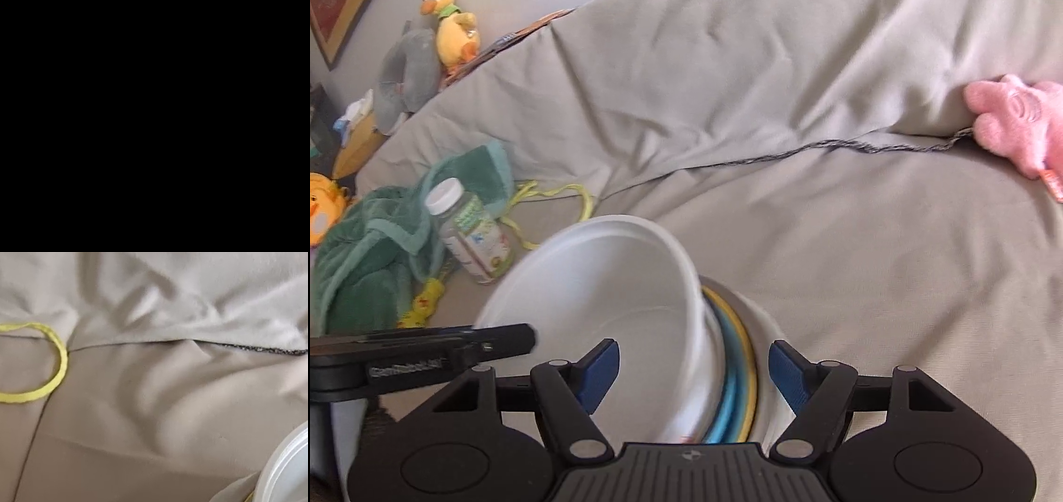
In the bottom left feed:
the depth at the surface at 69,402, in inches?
15.5 inches from the camera.
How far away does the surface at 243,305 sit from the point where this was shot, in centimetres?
Depth: 48.1 centimetres.
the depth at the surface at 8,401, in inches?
Its depth is about 14.9 inches.
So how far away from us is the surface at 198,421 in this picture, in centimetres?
Around 35.0 centimetres.
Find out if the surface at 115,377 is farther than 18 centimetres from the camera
yes
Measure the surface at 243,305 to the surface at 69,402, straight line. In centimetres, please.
~26.6 centimetres
